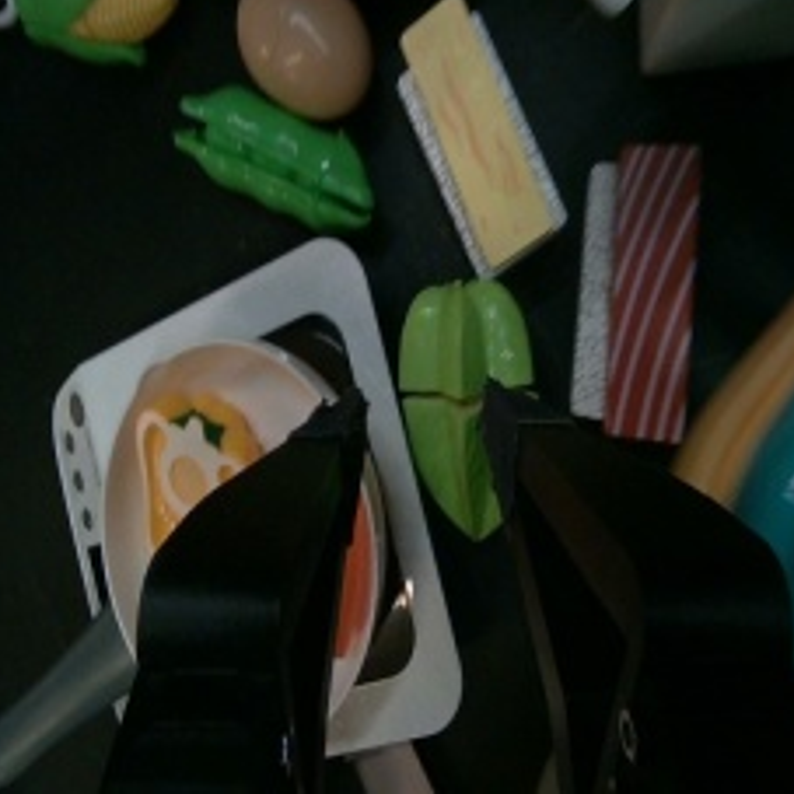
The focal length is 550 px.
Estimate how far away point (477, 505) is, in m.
0.211
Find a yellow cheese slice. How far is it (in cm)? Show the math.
Location: (480, 127)
Endpoints: (427, 153), (520, 112)
Size in the image = √((520 - 427)² + (153 - 112)²) = 102 px
Physical size ≈ 3.7 cm
Depth = focal length · physical size / size in the image = 550 · 3.7 / 102 = 20.0 cm
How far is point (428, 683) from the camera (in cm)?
21.2
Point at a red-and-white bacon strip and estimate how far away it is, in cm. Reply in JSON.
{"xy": [638, 253], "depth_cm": 19.1}
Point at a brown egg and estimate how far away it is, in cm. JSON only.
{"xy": [306, 36], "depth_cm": 21.7}
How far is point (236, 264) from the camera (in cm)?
26.0
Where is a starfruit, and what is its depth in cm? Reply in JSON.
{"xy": [459, 400], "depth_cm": 20.1}
